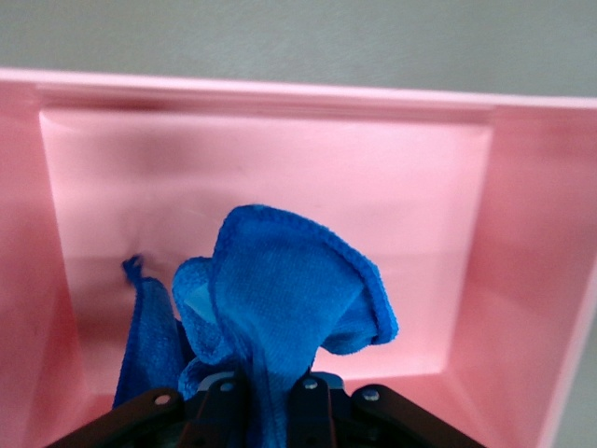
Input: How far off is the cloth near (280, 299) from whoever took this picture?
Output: 5.6 inches, roughly.
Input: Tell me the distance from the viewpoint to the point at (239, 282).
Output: Depth: 5.7 inches.
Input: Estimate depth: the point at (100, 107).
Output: Depth: 8.7 inches.
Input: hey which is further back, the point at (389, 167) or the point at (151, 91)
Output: It's the point at (389, 167).
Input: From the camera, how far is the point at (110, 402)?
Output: Approximately 11.1 inches.
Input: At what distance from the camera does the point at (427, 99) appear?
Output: I'd say 8.3 inches.
